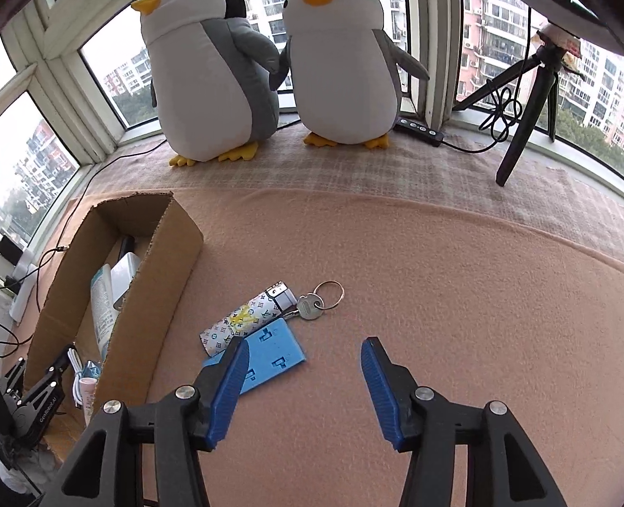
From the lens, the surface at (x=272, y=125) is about 31 centimeters away.
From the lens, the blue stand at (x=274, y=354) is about 17 centimeters away.
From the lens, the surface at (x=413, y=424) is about 6 centimeters away.
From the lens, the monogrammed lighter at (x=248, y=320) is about 19 centimeters away.
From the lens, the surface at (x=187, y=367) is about 18 centimeters away.
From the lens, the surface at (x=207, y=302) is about 21 centimeters away.
